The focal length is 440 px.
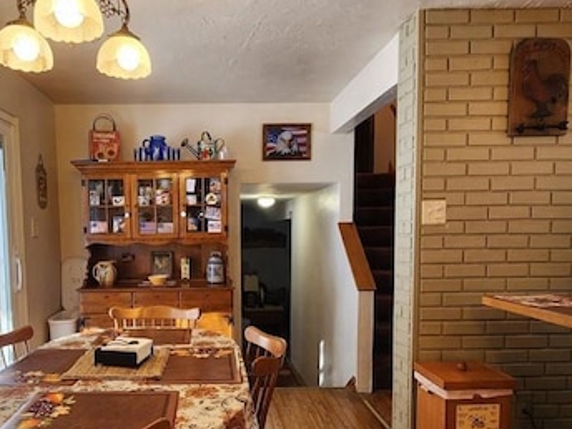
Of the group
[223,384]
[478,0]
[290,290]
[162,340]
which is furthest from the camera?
[290,290]

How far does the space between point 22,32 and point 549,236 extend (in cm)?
266

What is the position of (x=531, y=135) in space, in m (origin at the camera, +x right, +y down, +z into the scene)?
(1.23, -0.38, 2.62)

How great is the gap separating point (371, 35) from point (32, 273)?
2.84 m

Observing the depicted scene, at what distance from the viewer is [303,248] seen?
5940mm

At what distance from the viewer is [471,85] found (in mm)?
2590

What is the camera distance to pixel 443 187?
2545 millimetres

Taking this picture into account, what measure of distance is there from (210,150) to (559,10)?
7.79 feet

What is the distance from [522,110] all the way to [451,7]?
0.64 meters

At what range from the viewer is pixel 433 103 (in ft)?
8.34

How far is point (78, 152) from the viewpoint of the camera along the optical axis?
385 centimetres

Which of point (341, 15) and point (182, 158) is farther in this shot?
point (182, 158)

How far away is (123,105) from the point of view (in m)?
3.92

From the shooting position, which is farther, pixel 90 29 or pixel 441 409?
pixel 441 409

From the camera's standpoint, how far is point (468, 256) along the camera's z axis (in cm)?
257

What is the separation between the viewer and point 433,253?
2.53 meters

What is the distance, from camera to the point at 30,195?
3.14 meters

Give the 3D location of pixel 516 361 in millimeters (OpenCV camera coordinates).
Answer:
(1226, 825, 2589)

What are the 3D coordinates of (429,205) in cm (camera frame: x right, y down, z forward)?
(73, -3, 253)

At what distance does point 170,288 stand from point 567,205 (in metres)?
2.63

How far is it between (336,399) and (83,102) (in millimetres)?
3299

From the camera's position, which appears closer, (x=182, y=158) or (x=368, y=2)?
(x=368, y=2)

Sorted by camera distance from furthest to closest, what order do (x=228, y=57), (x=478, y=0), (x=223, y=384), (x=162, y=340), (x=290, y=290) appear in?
1. (x=290, y=290)
2. (x=228, y=57)
3. (x=478, y=0)
4. (x=162, y=340)
5. (x=223, y=384)
